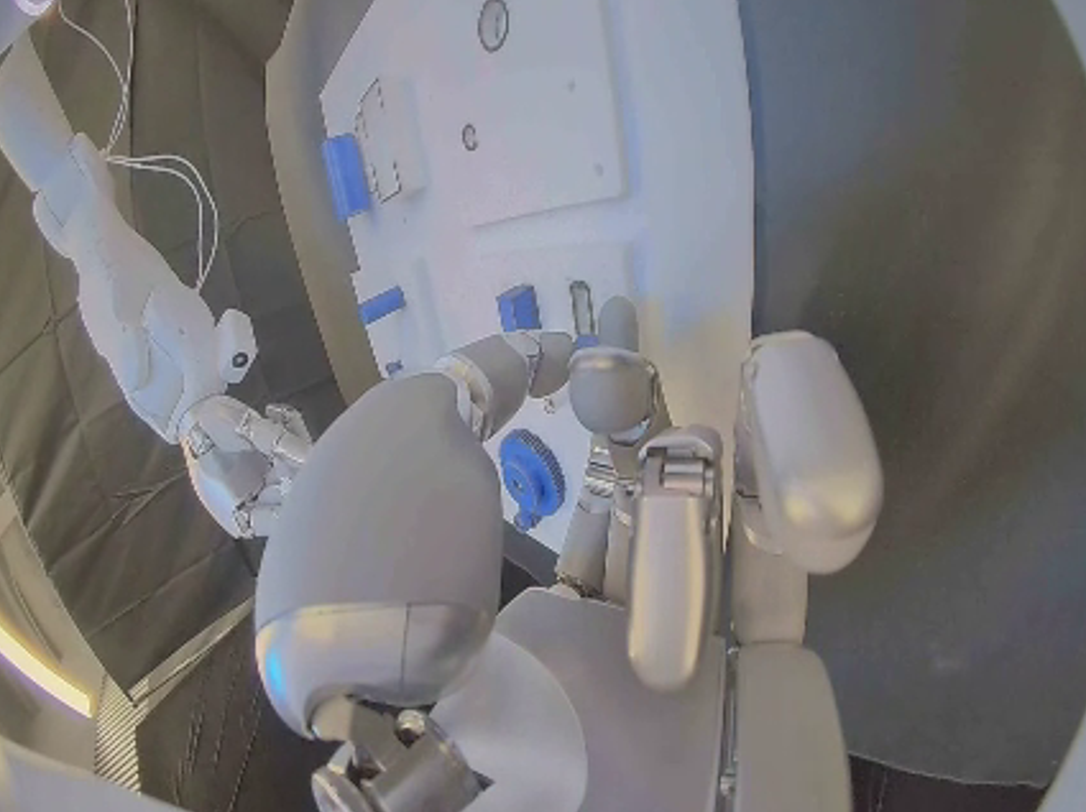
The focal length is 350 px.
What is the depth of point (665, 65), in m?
0.10
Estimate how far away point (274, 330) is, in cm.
101.7
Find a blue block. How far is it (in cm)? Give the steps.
Position in the image: (343, 162)
Opposite edges: (336, 135), (355, 212)
Size in the image = sqrt((355 - 336)**2 + (212 - 135)**2) = 79 px
Actual size ~ 6.2 cm
Distance = focal length * actual size / size in the image = 350 * 6.2 / 79 = 27.5 cm
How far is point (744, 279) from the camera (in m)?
0.12
